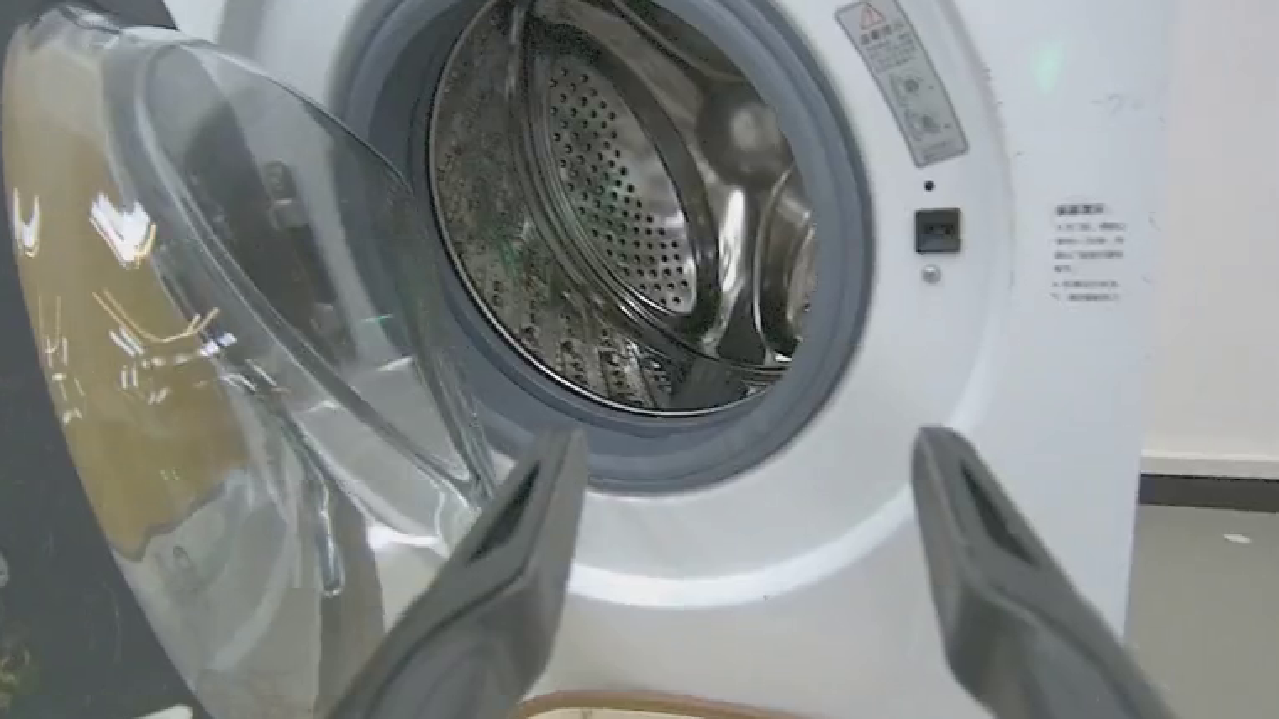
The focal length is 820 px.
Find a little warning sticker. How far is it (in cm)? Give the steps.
Position in the image: (876, 24)
Edges: (863, 0), (948, 158)
Size in the image = sqrt((948 - 863)^2 + (158 - 0)^2) = 179 px
Actual size: about 8.2 cm
Distance = focal length * actual size / size in the image = 820 * 8.2 / 179 = 37.6 cm
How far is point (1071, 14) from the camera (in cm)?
33.5
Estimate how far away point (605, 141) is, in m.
0.866
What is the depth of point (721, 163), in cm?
83.0
